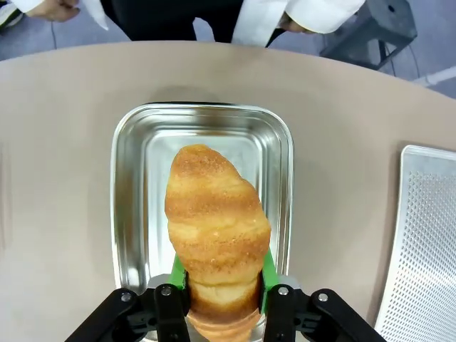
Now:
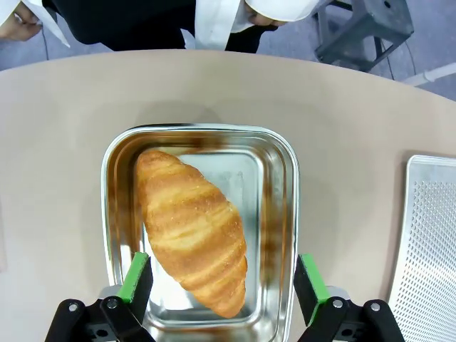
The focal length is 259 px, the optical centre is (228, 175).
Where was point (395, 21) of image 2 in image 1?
[398, 24]
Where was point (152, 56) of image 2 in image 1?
[162, 45]
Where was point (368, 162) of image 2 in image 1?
[362, 149]
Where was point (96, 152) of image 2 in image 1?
[107, 131]
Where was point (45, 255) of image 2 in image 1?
[52, 230]
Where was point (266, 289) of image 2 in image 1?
hidden
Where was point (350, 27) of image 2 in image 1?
[354, 30]
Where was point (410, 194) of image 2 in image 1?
[405, 184]
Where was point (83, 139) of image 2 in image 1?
[95, 119]
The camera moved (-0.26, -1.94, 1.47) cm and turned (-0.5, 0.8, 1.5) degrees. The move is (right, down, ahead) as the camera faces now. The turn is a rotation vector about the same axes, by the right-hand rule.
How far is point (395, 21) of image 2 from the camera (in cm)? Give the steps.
Same point in image 1: (398, 24)
Lens distortion: too large to triangulate
Depth by eye ~ 70.1 cm
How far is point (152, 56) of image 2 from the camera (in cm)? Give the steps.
Same point in image 1: (162, 45)
Lens distortion: too large to triangulate
Depth by eye ~ 19.7 cm
